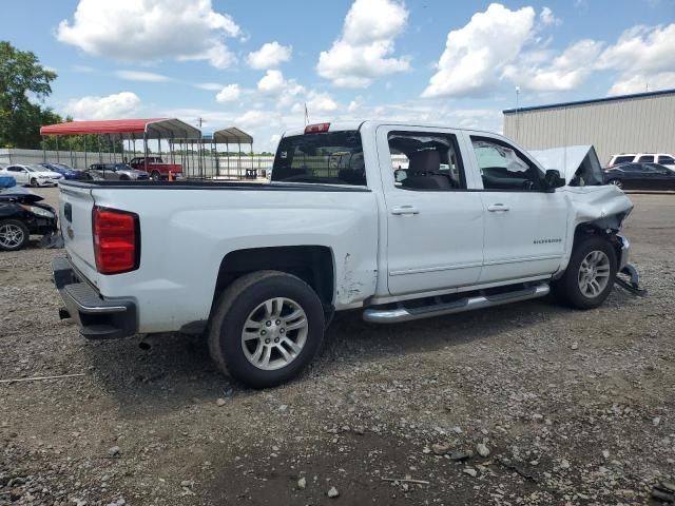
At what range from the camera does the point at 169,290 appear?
3.39 m

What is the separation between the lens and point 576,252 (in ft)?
18.8

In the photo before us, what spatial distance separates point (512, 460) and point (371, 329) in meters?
2.32

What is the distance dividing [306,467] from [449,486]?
0.75m

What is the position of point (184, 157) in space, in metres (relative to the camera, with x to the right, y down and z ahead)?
(-12.22, -7.60, 44.34)

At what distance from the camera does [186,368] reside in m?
4.23

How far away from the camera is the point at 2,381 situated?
156 inches

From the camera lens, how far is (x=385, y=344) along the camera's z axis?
485cm

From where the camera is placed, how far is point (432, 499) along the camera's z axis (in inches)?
106

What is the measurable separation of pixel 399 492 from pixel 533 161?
3.71 metres

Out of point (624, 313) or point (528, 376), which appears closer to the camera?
point (528, 376)

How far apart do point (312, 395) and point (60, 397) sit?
1.69 metres

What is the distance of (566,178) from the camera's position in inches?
231

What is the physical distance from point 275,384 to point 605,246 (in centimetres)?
401

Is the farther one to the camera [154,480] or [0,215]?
[0,215]

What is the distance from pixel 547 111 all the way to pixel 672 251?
103 feet

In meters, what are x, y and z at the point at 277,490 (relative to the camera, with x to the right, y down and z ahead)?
(-0.29, 1.18, 2.76)

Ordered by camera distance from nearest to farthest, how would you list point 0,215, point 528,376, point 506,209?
point 528,376 → point 506,209 → point 0,215

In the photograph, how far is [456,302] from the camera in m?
4.79

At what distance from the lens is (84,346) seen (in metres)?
4.64

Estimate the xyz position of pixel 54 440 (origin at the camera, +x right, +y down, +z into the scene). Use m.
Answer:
(-1.62, 1.07, 3.18)

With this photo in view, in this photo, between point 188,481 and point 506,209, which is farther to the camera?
point 506,209

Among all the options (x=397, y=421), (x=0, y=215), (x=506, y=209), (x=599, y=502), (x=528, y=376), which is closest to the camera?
(x=599, y=502)
